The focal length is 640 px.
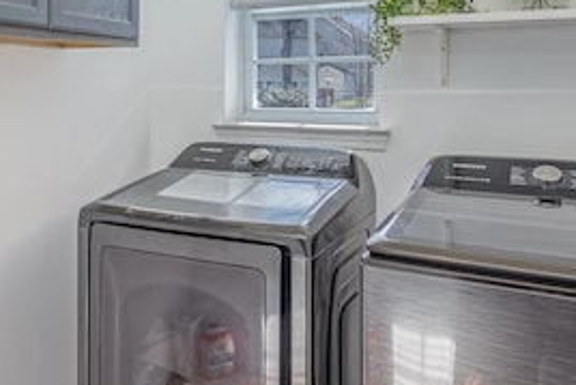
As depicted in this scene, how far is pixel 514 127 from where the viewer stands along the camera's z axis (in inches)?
88.5

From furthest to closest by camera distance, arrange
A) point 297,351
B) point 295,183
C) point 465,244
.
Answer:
point 295,183, point 297,351, point 465,244

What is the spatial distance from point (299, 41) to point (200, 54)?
1.34 feet

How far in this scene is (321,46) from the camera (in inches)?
101

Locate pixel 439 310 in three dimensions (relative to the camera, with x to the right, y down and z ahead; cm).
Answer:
(28, 22, 137)

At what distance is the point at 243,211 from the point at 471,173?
2.29ft

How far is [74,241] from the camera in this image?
231 cm

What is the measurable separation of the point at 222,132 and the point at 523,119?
1071mm

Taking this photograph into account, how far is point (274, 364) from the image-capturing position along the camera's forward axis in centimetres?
172

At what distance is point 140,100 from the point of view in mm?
2636

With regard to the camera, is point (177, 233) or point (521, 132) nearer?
point (177, 233)

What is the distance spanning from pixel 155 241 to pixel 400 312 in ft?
2.30

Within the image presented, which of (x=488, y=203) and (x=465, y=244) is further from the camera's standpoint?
(x=488, y=203)

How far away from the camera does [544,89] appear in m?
2.20

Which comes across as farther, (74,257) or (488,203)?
(74,257)

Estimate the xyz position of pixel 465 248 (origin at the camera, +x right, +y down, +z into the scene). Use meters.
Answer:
(0.34, 0.10, 1.41)

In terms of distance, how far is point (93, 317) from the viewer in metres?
1.89

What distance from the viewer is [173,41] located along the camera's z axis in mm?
2634

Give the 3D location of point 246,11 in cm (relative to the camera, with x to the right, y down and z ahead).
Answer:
(-18, -76, 264)

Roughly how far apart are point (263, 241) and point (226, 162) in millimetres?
648

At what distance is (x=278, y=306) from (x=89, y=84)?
1160 mm

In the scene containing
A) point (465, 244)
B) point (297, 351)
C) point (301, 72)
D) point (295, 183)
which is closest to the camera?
point (465, 244)

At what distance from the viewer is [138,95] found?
262 cm
